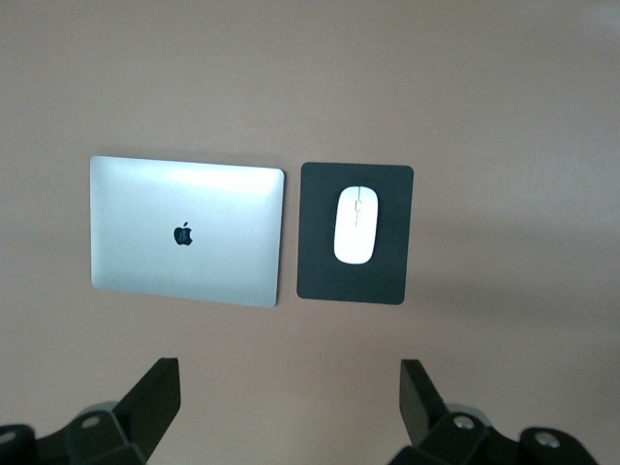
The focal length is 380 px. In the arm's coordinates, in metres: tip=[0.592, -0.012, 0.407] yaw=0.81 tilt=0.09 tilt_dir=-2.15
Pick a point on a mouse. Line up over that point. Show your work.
Mouse: at (358, 202)
Going straight down, the gripper lands at: (330, 249)
Gap right in the image ≈ 0.043 m
Gap up in the image ≈ 0.070 m
Image right, in the arm's axes = (cos(yaw), sin(yaw)) = (cos(0.81), sin(0.81)) = (0.689, 0.724)
Image up, in the arm's axes = (-sin(yaw), cos(yaw)) = (-0.724, 0.689)
Move = gap right × image right + gap up × image up = 0.043 × (0.689, 0.724) + 0.070 × (-0.724, 0.689) = (-0.021, 0.079) m
Target = tip + move = (0.592, -0.012) + (-0.021, 0.079) = (0.571, 0.067) m
Length of the move = √((-0.021)² + 0.079²) = 0.082 m
Lined up before the move (within 0.02 m)? 0.082 ≥ 0.02, so no
